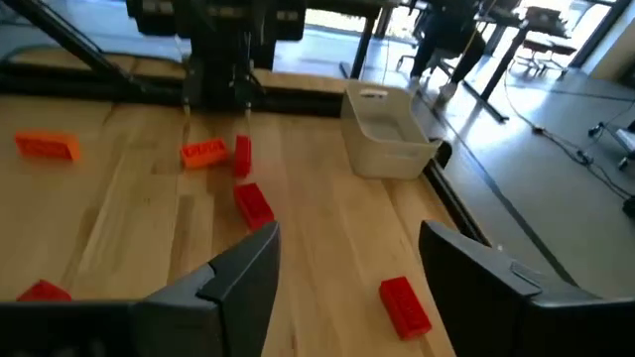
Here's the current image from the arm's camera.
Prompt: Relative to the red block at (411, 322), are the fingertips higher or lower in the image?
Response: higher

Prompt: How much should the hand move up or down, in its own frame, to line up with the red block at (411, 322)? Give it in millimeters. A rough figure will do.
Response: down by 210

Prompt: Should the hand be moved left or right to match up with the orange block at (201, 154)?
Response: left

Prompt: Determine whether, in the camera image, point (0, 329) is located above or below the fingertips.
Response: below

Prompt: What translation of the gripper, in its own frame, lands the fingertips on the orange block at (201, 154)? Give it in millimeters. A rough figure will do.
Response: left by 189, down by 74, forward by 357

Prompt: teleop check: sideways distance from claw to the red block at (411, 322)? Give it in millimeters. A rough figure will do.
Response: right by 84

